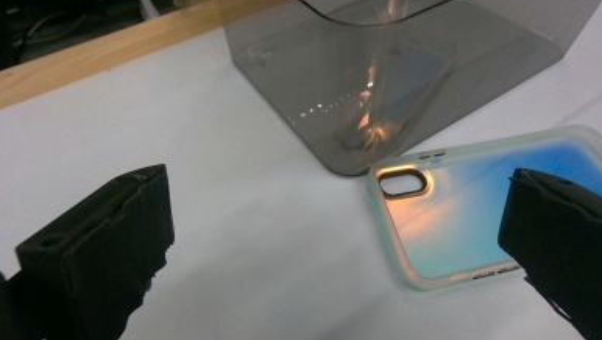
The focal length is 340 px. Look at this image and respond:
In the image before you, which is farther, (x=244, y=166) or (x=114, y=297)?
(x=244, y=166)

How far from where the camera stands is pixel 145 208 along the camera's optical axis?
0.078m

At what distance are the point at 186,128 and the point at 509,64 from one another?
0.703ft

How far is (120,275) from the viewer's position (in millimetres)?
69

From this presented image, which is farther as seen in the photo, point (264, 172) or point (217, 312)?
point (264, 172)

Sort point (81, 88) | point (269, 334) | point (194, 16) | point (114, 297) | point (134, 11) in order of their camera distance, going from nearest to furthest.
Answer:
point (114, 297), point (269, 334), point (81, 88), point (194, 16), point (134, 11)

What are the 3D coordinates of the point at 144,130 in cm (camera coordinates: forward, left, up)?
(23.7, 11.0, 2.8)

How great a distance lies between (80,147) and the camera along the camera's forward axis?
0.758 feet

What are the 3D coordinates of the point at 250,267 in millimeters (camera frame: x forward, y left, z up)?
(174, 26, -50)

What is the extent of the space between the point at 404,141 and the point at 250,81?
0.126 meters

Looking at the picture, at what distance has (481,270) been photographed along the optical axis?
16.6cm

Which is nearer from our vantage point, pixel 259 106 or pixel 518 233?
pixel 518 233

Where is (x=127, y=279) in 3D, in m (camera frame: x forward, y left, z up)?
(0.071, 0.036, -0.023)

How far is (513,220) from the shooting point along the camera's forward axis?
8.5 centimetres

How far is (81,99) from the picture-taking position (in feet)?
0.858

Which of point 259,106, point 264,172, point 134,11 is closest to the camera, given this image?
point 264,172

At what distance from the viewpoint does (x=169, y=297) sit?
167 millimetres

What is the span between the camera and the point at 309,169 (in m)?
0.209

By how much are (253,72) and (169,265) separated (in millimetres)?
138

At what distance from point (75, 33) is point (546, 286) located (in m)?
1.906

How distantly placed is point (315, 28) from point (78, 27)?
6.070 ft

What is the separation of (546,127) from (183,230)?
0.776 ft

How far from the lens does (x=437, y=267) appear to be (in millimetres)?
168
